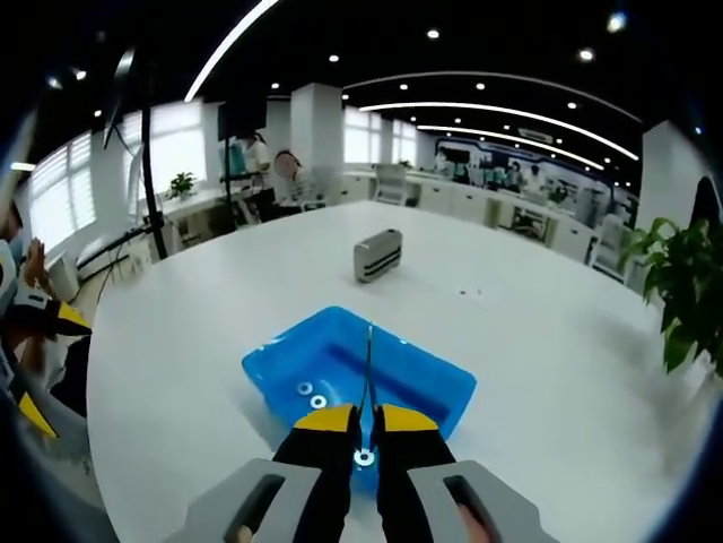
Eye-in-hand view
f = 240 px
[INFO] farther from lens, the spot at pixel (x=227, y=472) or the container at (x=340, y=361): container at (x=340, y=361)
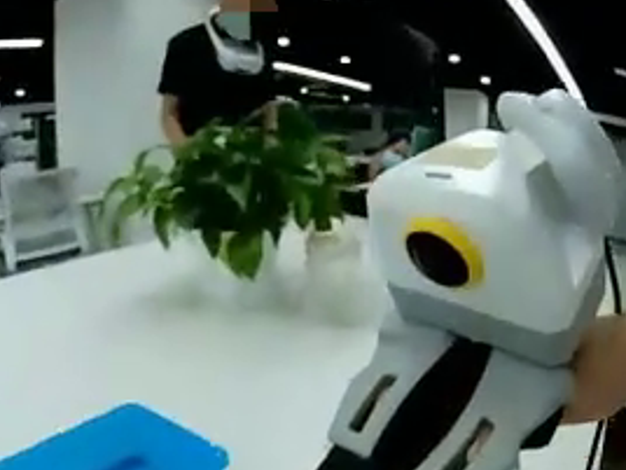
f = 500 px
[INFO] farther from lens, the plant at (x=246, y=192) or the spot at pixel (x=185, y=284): spot at pixel (x=185, y=284)
